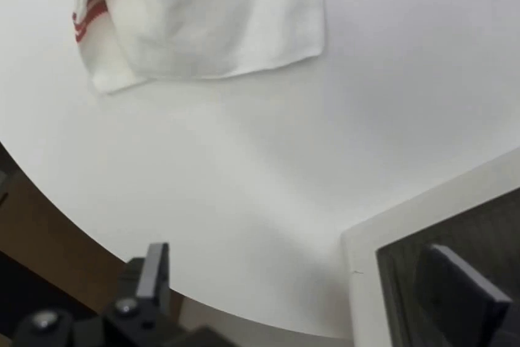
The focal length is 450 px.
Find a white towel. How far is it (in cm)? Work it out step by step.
Position in the image: (174, 32)
Edge pixels: (77, 39), (324, 39)
Span in pixels = 324 - 77 = 247 px
Physical span ≈ 22.4 cm
Depth = focal length * physical span / span in pixels = 450 * 22.4 / 247 = 40.8 cm
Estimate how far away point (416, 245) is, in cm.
44.0
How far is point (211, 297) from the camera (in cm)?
65.4
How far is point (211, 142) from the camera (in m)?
0.47
